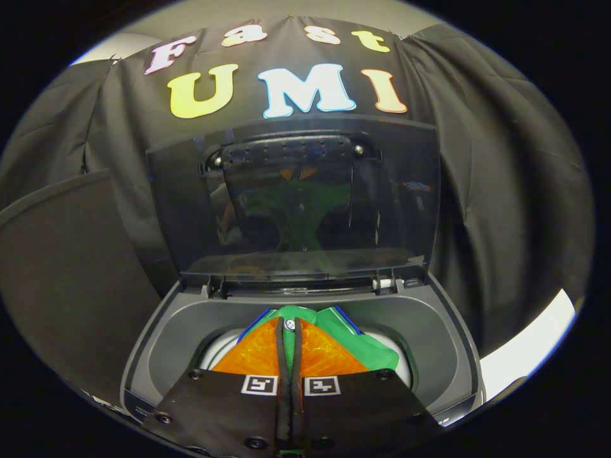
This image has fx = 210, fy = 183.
how far is it the point at (x=152, y=118) to the point at (x=398, y=198)
Use centimeters. Digits only.
94
What's the camera depth reading for the point at (x=361, y=264)? Use centimeters. Digits only.
25
Find the depth of the point at (x=447, y=182). Use centimeters. Digits only.
63
Distance of the point at (x=422, y=251) from camera < 11 cm?
No.
depth of the point at (x=436, y=177)
Use centimeters. Digits only.
20
